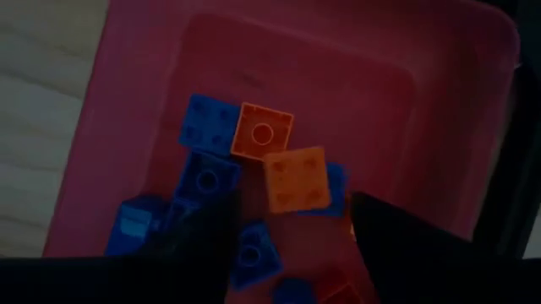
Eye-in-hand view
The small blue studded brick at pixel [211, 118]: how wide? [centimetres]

3.2

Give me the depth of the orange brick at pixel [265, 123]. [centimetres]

16.9

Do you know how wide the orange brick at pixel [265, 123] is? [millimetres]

32

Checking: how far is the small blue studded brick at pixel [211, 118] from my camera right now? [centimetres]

16.8

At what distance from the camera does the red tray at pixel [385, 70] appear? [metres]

0.189

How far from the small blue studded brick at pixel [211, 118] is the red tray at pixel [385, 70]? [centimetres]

12.2

